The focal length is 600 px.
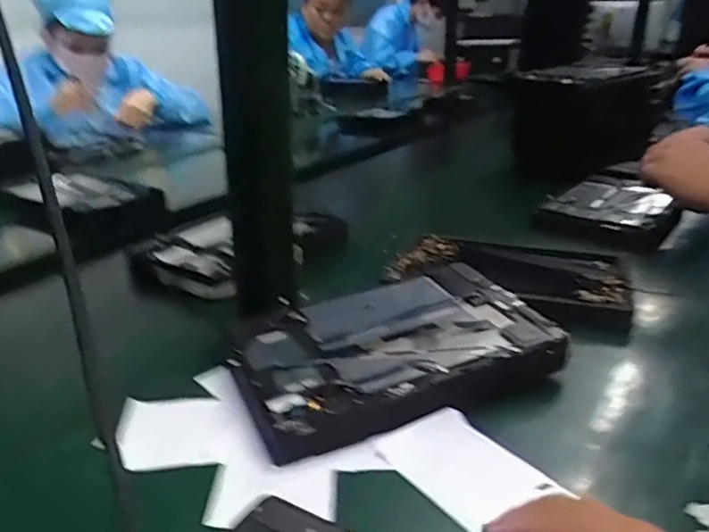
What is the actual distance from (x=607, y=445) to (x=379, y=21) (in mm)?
2340

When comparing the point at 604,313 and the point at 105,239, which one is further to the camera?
the point at 105,239

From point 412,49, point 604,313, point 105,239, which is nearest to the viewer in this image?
point 604,313

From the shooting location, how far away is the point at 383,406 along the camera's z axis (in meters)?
0.411

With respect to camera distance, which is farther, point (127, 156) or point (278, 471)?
point (127, 156)

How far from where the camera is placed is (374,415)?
1.335 feet

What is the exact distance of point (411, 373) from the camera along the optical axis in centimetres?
43.4

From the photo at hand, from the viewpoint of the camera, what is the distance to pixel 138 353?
0.757m

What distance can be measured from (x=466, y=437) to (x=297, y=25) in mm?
1914

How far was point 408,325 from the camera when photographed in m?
0.494

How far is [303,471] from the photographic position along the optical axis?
0.386 metres

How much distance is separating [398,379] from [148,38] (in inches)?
57.75

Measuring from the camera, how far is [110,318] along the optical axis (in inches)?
29.51

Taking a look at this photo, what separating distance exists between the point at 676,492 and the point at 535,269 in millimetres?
315

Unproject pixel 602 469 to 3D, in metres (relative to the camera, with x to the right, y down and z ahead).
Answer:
(0.158, 0.129, 0.384)

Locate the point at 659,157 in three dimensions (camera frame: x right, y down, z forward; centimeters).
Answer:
(33.2, -11.8, 65.7)

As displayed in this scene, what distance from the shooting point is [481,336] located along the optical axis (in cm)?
47.3

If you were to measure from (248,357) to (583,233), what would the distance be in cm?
51.3

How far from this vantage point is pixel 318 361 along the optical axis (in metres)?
0.451

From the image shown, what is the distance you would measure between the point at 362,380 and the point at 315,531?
0.128 metres

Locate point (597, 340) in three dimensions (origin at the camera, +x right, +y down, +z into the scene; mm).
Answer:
(222, 68, 550)

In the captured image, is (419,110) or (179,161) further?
(419,110)

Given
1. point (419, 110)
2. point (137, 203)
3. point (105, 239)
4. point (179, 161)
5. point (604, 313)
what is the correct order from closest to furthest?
point (604, 313) < point (105, 239) < point (137, 203) < point (179, 161) < point (419, 110)
